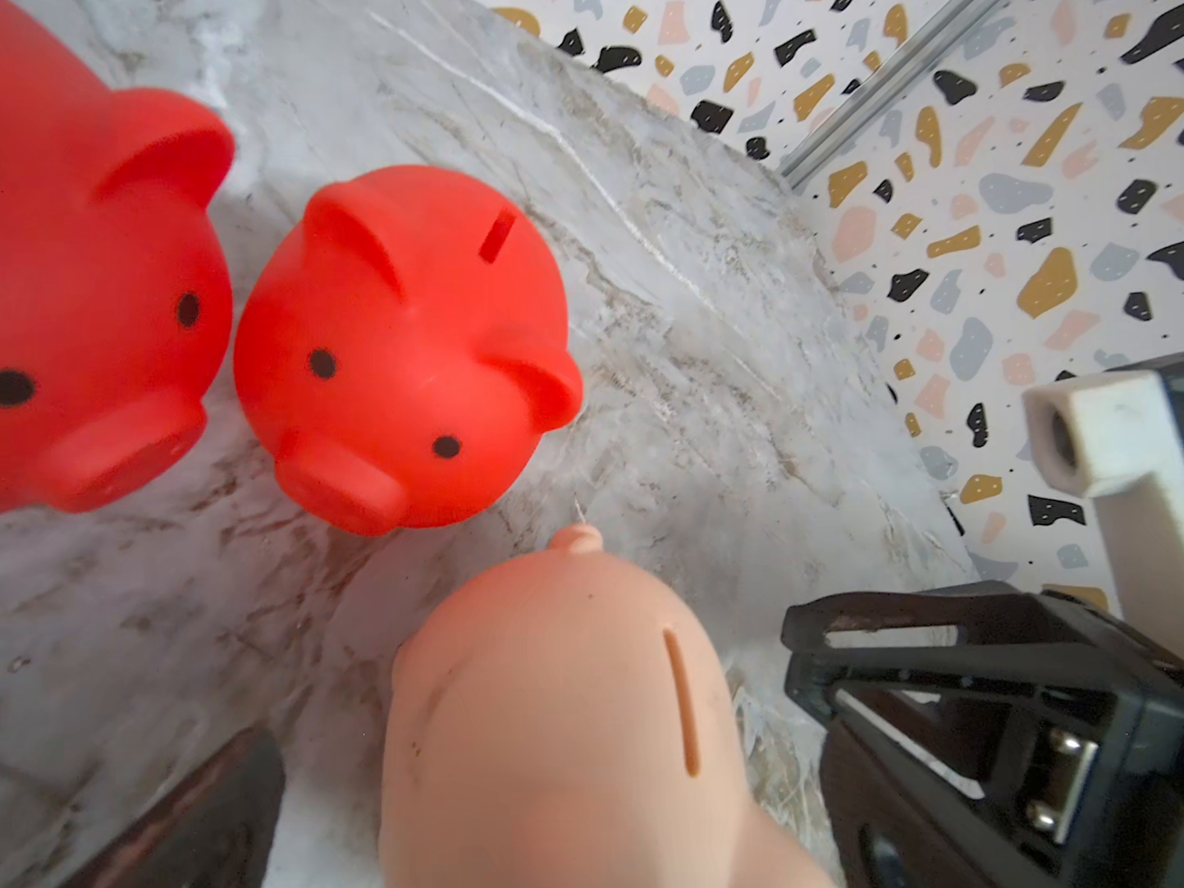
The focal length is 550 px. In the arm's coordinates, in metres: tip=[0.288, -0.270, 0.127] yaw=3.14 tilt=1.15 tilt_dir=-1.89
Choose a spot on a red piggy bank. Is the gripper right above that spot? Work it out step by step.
Red piggy bank: at (2, 276)
Where the gripper would land: (442, 769)
Offset right in the image ≈ -0.102 m
Offset up in the image ≈ 0.066 m
Image right, in the arm's axes = (cos(yaw), sin(yaw)) = (cos(3.14), sin(3.14)) = (-1.000, 0.002)
Image up, in the arm's axes = (-sin(yaw), cos(yaw)) = (-0.002, -1.000)
Move = offset right × image right + offset up × image up = -0.102 × (-1.000, 0.002) + 0.066 × (-0.002, -1.000) = (0.102, -0.066) m
Goal = tip + move = (0.288, -0.270) + (0.102, -0.066) = (0.390, -0.336) m
Length of the move = √(0.102² + (-0.066)²) = 0.121 m
Lined up (within 0.02 m)? 0.121 ≥ 0.02, so no
